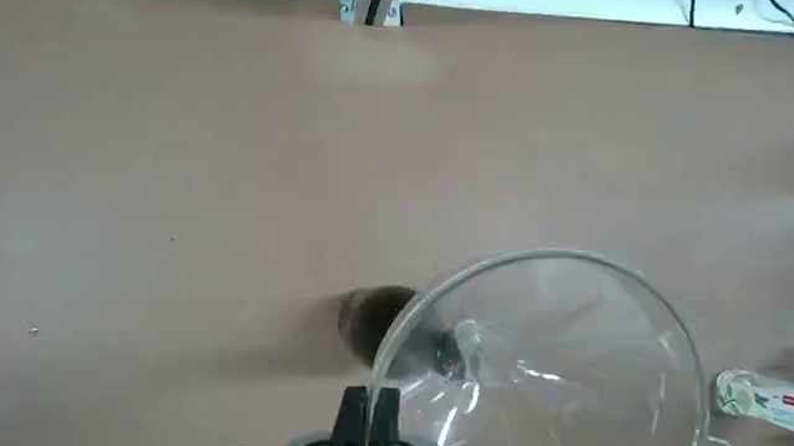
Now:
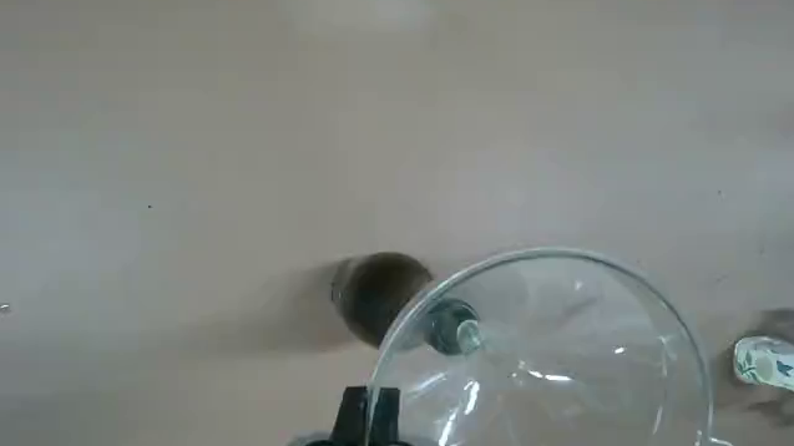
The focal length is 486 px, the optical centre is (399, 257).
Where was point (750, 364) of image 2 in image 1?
[731, 396]
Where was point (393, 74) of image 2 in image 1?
[398, 122]
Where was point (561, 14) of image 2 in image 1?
[552, 70]
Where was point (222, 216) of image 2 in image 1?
[238, 249]
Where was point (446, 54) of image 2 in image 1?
[447, 104]
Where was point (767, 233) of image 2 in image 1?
[744, 273]
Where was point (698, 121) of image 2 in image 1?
[678, 168]
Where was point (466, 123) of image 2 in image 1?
[465, 168]
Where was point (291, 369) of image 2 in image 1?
[297, 394]
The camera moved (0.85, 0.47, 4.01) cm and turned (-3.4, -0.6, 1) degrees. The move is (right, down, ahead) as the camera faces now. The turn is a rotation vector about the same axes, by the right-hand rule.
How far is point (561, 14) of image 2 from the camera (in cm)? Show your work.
Match in image 1: (552, 70)
Lens distortion: small
Without the rotation = (552, 70) rotated by (3.4, 0.6, -1) degrees = (558, 33)
Parallax in y = 33 - 14 = 19 px
Pixels from centre = 33 - 257 = -224 px
Depth = (focal length × move down - pixels from centre × move ahead) / parallax = (486 × 0.47 - (-224) × 4.01) / 19 = (228.42 - (-898.24)) / 19 = 1126.66 / 19 = 59.3 cm
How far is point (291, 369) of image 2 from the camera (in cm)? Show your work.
Match in image 1: (297, 394)
Lens distortion: small
Without the rotation = (297, 394) rotated by (3.4, 0.6, -1) degrees = (306, 365)
Parallax in x = 306 - 291 = 15 px
Pixels from centre = 306 - 399 = -93 px
Depth = (focal length × move right - pixels from centre × move ahead) / parallax = (486 × 0.85 - (-93) × 4.01) / 15 = (413.1 - (-372.93)) / 15 = 786.03 / 15 = 52.4 cm
